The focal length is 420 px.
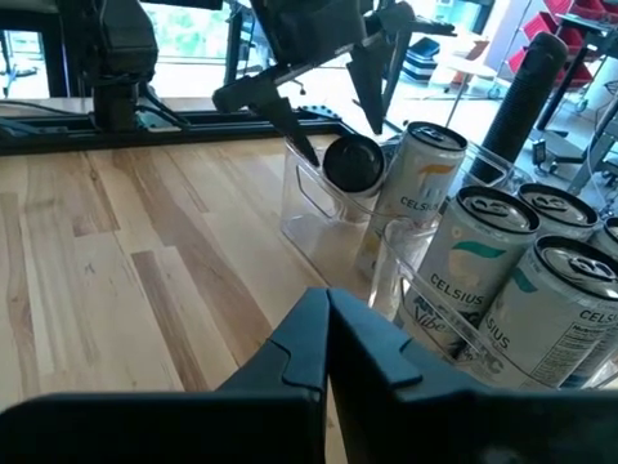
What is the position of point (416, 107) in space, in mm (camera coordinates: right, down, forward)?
(903, -1050, 3578)

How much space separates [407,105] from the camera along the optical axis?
11.848 feet

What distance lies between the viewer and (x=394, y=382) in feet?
0.200

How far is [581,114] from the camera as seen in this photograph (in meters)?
3.664

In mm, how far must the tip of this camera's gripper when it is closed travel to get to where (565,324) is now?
174

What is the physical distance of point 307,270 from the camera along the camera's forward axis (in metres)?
0.436

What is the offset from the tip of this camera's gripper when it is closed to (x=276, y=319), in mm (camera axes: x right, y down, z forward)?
(-36, 59, 265)

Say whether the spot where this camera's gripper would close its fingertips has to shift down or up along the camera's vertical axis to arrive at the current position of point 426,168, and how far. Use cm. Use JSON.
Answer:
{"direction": "up", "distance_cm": 6.9}

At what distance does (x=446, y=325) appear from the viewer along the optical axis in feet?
0.926

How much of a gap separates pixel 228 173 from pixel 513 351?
1.379 feet

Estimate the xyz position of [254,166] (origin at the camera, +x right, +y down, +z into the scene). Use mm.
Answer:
(-79, -92, 595)

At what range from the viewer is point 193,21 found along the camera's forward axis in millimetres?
3025

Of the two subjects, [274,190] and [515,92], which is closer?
[274,190]

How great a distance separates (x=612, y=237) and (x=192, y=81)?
3.083m

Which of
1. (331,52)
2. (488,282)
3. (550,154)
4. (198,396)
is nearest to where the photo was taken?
(198,396)

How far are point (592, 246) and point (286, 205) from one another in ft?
1.045

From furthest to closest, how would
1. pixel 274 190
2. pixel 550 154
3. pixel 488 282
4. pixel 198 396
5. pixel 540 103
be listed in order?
pixel 550 154, pixel 540 103, pixel 274 190, pixel 488 282, pixel 198 396

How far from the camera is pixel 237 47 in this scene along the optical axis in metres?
2.547

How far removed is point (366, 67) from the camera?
0.355 meters

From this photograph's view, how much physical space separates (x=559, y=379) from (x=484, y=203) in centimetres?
11.2

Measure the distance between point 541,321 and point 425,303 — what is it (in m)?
0.076

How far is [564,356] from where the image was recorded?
230mm

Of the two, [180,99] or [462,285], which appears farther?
[180,99]

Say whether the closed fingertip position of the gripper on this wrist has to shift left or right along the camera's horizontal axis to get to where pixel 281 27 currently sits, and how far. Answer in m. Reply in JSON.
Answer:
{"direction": "left", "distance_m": 0.028}

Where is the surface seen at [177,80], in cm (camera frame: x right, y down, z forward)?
(-94.3, -107.7, 294.0)

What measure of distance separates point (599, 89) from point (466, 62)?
1169 mm

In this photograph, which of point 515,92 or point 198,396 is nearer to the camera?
point 198,396
